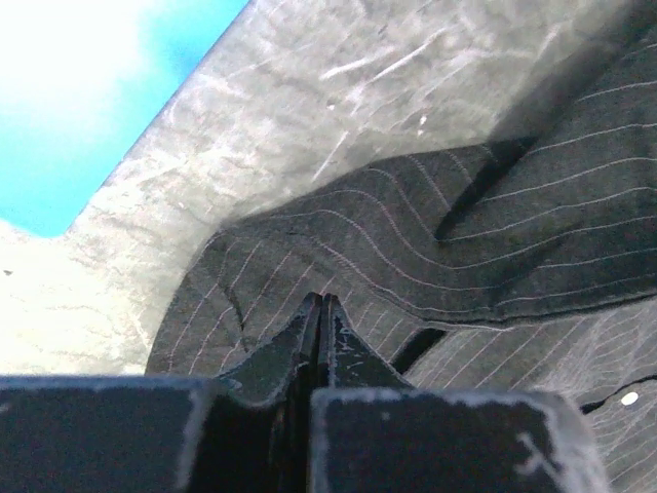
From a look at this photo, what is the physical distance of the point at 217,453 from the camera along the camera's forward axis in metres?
0.036

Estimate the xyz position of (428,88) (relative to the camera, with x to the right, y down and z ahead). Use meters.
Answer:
(0.033, -0.052, 0.145)

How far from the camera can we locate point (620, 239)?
0.448 ft

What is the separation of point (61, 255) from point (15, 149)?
0.036 meters

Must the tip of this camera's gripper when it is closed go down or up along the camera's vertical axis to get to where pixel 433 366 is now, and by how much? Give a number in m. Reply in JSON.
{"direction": "down", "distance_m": 0.038}

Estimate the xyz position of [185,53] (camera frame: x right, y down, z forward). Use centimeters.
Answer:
(-3.7, -5.0, 11.5)

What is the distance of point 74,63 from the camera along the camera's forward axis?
0.110m

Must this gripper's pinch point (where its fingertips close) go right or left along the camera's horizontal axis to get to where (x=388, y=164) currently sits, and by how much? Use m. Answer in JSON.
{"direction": "right", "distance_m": 0.022}

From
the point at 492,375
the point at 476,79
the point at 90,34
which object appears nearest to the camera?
the point at 90,34

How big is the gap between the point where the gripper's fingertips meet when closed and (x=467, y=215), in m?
0.060

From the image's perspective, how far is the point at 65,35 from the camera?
106 millimetres

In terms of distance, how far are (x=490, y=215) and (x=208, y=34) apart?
104 millimetres

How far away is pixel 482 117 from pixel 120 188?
124 mm

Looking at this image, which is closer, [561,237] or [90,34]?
[90,34]

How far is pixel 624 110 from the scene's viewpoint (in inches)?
5.04

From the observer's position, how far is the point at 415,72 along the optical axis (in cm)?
14.1

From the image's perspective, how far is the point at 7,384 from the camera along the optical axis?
0.035 meters

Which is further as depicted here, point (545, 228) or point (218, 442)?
point (545, 228)

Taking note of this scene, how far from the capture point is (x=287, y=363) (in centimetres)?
8.6

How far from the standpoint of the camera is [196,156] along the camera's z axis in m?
0.135

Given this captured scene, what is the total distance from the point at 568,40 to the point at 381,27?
0.072 metres

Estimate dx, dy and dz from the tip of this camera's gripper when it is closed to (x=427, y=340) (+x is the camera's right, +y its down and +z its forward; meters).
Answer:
(0.047, 0.025, 0.053)

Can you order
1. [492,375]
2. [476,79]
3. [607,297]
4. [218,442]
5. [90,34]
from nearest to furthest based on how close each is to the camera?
1. [218,442]
2. [90,34]
3. [607,297]
4. [476,79]
5. [492,375]

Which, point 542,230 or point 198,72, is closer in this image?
point 198,72

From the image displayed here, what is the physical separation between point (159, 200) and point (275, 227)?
0.121 ft

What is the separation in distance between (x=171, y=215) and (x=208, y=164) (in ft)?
0.069

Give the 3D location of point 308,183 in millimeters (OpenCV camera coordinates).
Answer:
(-7, -21, 151)
